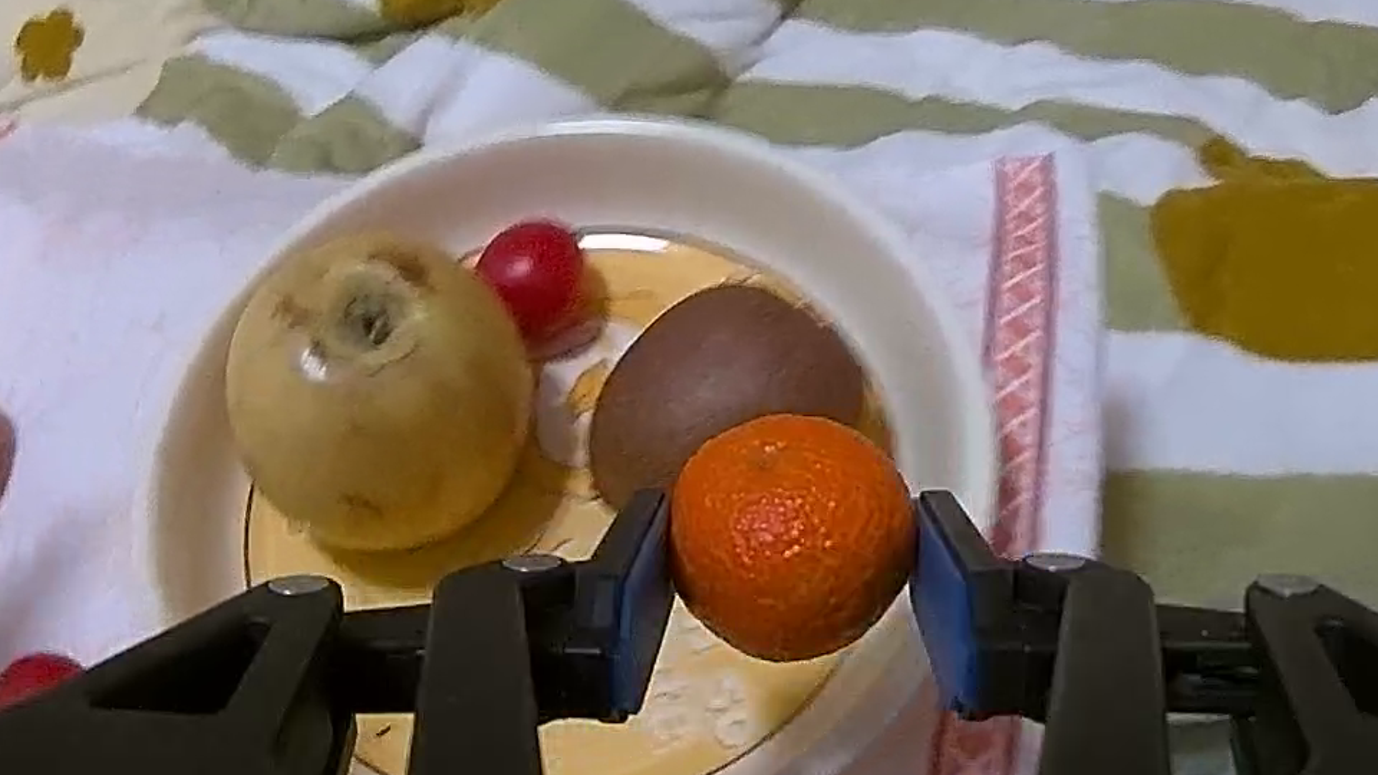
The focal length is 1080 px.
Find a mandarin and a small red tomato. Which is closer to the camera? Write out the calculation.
Mandarin: at (788, 508), depth ≈ 12.6 cm
Small red tomato: at (534, 263), depth ≈ 26.7 cm
Depths: 12.6 < 26.7
Closer to the camera: mandarin
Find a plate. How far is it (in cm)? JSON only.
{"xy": [678, 211], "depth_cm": 29.2}
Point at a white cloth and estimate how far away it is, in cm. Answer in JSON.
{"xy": [79, 256], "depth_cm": 31.6}
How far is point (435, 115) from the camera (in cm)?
57.9
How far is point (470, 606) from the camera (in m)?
0.092
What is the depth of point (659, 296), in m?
0.284
